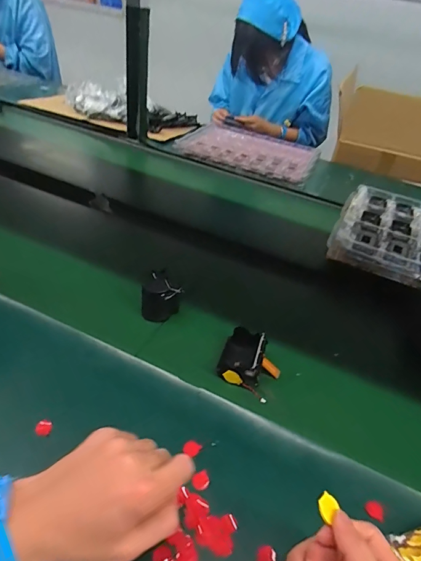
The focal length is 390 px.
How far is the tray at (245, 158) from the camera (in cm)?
113.6
